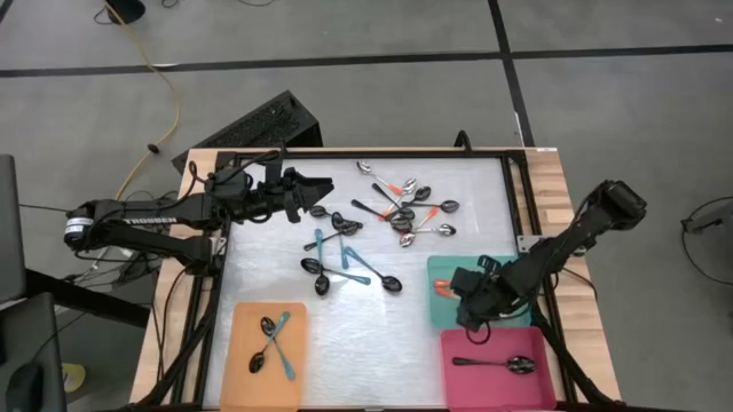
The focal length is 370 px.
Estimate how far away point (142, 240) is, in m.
0.80
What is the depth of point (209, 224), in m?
0.71
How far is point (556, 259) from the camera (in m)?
0.68
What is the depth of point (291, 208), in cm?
66.5
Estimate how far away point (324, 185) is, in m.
0.73
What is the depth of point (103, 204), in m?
0.68
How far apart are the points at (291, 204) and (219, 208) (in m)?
0.15
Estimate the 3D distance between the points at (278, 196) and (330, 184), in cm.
10.4
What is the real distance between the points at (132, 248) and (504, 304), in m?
0.80
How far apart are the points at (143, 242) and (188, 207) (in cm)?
18.6
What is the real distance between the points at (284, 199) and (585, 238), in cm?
54.8
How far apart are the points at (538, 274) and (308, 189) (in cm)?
46.6
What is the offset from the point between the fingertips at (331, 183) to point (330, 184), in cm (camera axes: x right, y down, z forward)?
0.0, 0.4, -2.2
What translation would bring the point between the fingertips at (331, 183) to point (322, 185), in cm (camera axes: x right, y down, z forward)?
-1.6, 0.6, -2.9
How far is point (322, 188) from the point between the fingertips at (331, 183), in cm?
3.3
